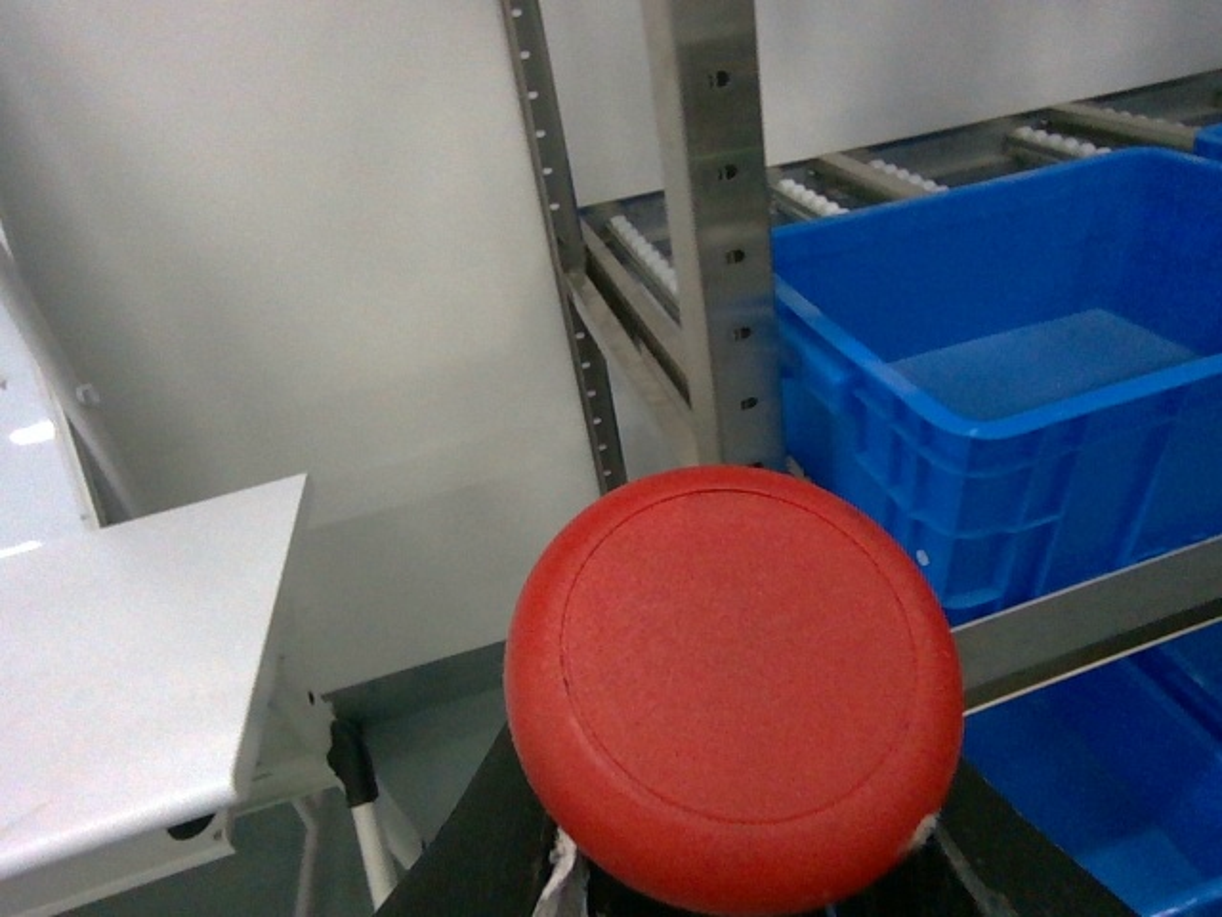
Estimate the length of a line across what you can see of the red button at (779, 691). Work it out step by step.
Real size: about 3.8 cm
Opposite edges: (506, 691), (963, 691)
Size in pixels = 963 - 506 = 457 px
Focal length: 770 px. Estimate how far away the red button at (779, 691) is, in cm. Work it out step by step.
Distance = focal length * real size / size in pixels = 770 * 3.8 / 457 = 6.4 cm
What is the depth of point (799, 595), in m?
0.065
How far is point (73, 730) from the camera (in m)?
0.585
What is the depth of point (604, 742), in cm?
6.1
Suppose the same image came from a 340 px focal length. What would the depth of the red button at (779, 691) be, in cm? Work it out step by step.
Distance = focal length * real size / size in pixels = 340 * 3.8 / 457 = 2.8 cm
